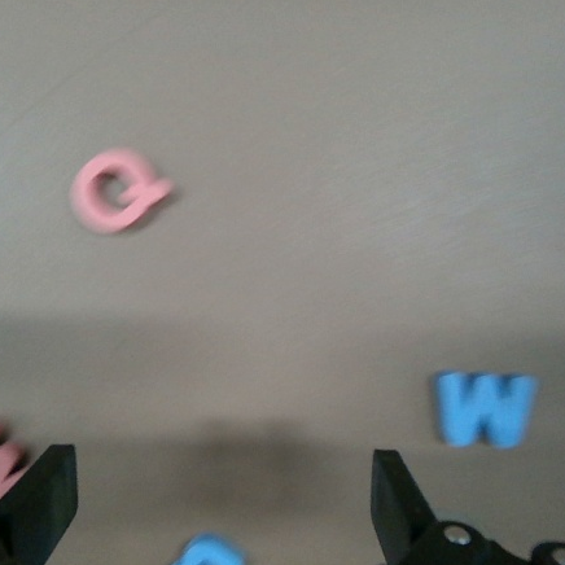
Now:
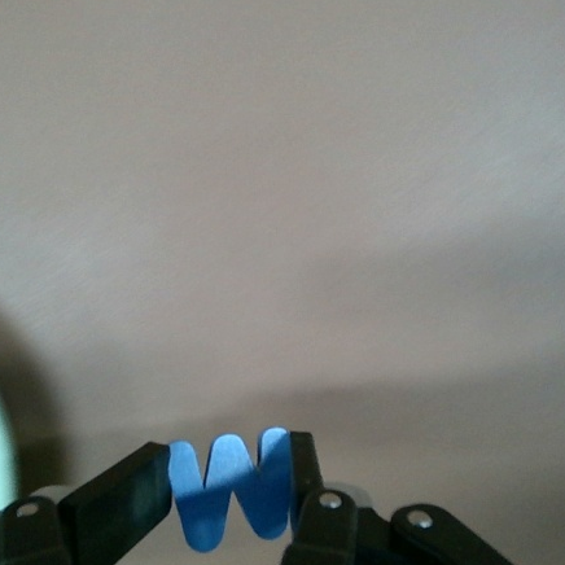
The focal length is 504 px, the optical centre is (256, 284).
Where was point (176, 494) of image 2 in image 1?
moved
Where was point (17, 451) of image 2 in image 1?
out of view
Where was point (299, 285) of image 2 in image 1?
out of view
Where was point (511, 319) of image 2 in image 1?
out of view
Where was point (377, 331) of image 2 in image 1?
out of view
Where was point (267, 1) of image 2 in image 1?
out of view
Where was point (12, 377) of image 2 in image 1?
out of view
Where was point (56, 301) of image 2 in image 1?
out of view
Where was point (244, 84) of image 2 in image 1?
out of view
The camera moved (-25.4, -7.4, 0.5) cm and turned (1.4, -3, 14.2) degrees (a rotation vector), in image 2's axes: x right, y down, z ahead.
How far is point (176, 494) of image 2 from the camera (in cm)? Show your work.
Same point in image 1: it moved, so can't triangulate
Depth by eye ≈ 14.1 cm
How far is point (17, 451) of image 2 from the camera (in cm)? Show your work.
Same point in image 1: out of view, so can't triangulate
Depth by eye ≈ 23.1 cm
